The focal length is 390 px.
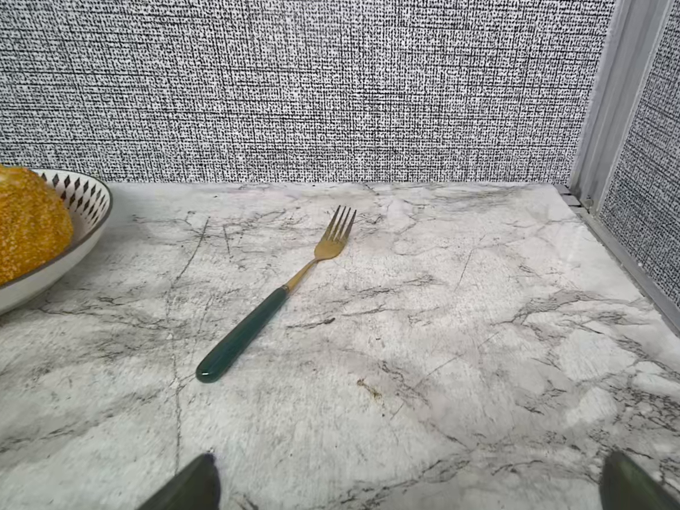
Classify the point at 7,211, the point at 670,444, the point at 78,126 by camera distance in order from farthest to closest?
1. the point at 78,126
2. the point at 7,211
3. the point at 670,444

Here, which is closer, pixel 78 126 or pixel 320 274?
pixel 320 274

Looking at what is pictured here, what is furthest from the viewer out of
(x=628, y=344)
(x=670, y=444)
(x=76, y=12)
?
(x=76, y=12)

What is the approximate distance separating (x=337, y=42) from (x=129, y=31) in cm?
19.8

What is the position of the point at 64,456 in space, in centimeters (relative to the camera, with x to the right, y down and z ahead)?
(-14.1, 9.9, 23.5)

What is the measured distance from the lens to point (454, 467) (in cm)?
20.1

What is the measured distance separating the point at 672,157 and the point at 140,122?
548 millimetres

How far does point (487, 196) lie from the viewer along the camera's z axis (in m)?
0.43

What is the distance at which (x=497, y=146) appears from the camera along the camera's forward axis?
43.3 cm

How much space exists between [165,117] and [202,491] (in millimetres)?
426

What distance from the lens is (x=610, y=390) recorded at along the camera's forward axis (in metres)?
0.22

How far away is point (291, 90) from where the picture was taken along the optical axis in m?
0.42

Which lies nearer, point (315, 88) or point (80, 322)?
point (80, 322)

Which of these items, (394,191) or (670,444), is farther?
(394,191)

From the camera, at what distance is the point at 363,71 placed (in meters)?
0.41

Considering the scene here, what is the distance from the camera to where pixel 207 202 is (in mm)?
450

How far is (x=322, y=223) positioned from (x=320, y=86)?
134mm

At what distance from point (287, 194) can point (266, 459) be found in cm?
28.8

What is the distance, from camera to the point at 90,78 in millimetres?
444

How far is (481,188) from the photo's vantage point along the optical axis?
446 millimetres

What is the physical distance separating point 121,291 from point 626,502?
351 mm

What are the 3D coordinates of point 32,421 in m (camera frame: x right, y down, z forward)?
(-0.167, 0.087, 0.254)

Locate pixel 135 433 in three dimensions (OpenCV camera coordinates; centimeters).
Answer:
(-10.9, 9.2, 24.1)
